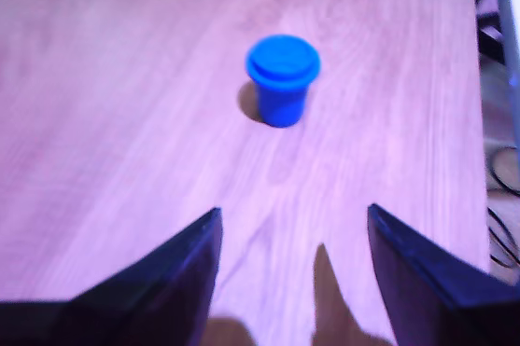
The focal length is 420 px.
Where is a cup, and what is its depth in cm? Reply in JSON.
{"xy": [283, 62], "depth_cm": 20.0}
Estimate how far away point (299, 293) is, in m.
0.170
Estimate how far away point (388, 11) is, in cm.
29.7
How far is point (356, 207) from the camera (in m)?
0.195
